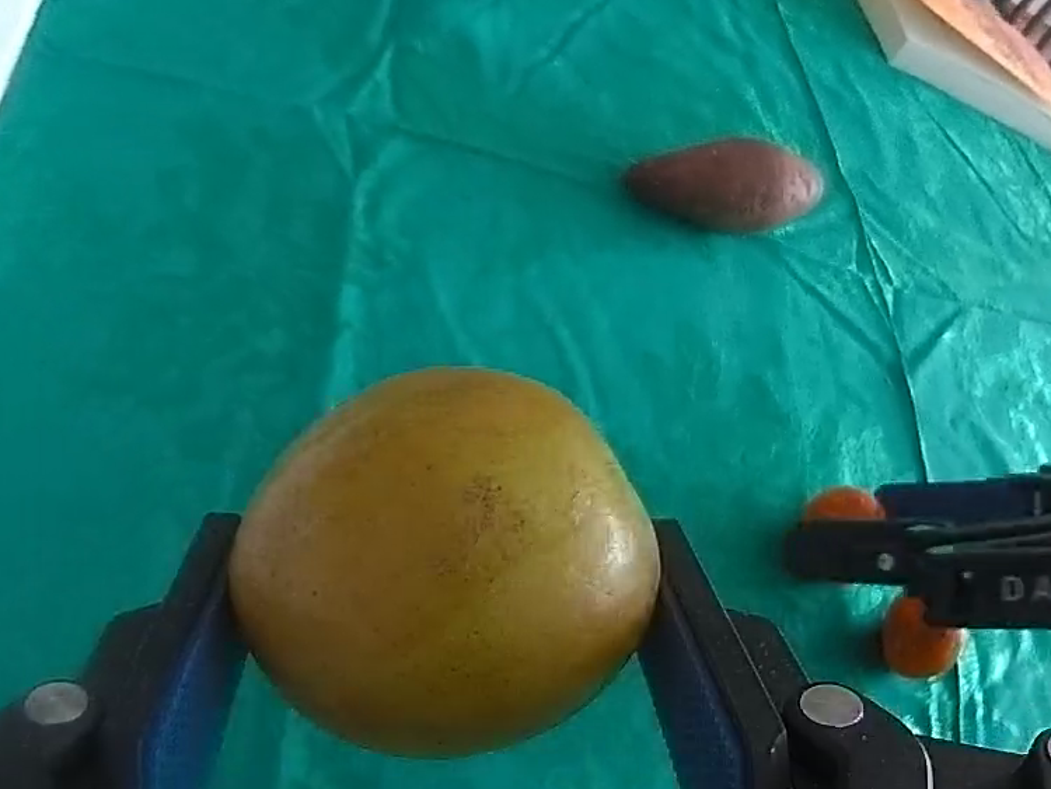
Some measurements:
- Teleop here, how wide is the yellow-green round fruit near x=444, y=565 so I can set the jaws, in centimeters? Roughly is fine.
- About 5 centimeters.
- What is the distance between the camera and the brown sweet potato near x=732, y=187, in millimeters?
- About 318 millimeters from the camera.
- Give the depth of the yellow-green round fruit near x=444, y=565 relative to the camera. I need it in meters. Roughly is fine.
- Roughly 0.09 meters.
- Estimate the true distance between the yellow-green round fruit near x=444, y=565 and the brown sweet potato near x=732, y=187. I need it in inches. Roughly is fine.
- approx 11 inches
